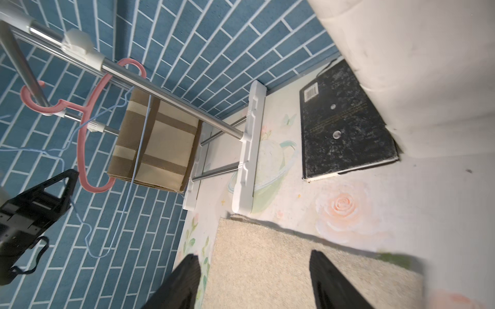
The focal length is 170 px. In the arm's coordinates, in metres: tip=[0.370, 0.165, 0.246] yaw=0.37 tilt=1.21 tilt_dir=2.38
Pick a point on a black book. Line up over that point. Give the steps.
Black book: at (348, 140)
Going straight down, the gripper lands at: (382, 269)
Gap right in the image ~ 0.012 m (measured parallel to the ground, though from here the point appears left of the landing spot)
Gap up in the image ~ 0.178 m
Image right, in the arm's axes = (cos(yaw), sin(yaw)) = (cos(0.37), sin(0.37)) = (0.932, 0.362)
Image up, in the arm's axes = (-sin(yaw), cos(yaw)) = (-0.362, 0.932)
Move = gap right * image right + gap up * image up = 0.012 * (0.932, 0.362) + 0.178 * (-0.362, 0.932) = (-0.053, 0.170) m
Goal = tip + move = (0.370, 0.165) + (-0.053, 0.170) = (0.317, 0.335) m
Distance to move = sqrt((-0.053)**2 + 0.170**2) = 0.178 m
Lined up before the move (within 0.02 m)? 0.178 >= 0.02, so no
